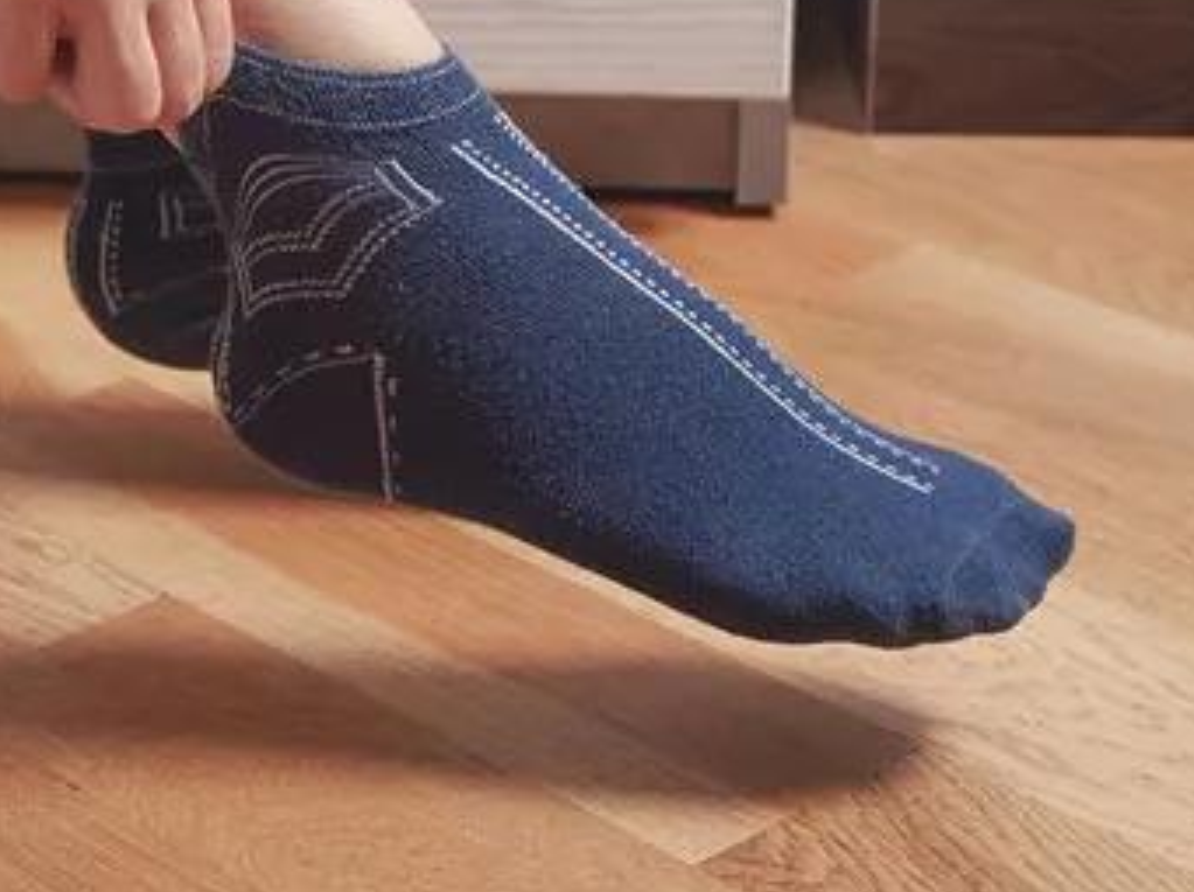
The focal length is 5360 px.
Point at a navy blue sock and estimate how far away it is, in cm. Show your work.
Pixel: (568, 372)
Opposite edges: (183, 141), (1010, 624)
Size in pixels = √((1010 - 183)² + (624 - 141)²) = 958 px
Physical size ≈ 26.4 cm
Depth = focal length · physical size / size in pixels = 5360 · 26.4 / 958 = 147.7 cm
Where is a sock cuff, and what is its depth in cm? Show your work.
Pixel: (348, 89)
Opposite edges: (222, 85), (481, 96)
Size in pixels = √((481 - 222)² + (96 - 85)²) = 259 px
Physical size ≈ 7.2 cm
Depth = focal length · physical size / size in pixels = 5360 · 7.2 / 259 = 149.0 cm
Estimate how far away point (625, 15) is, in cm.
187.0
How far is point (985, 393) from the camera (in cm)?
174.4
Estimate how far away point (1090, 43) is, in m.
1.963
